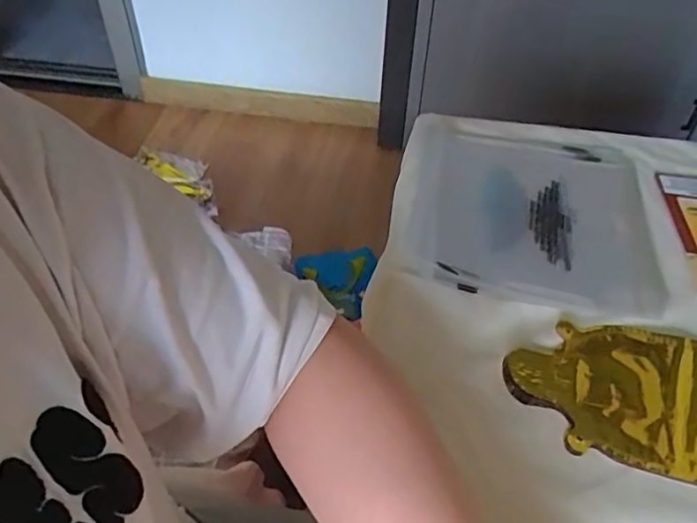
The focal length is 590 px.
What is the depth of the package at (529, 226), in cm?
55.6
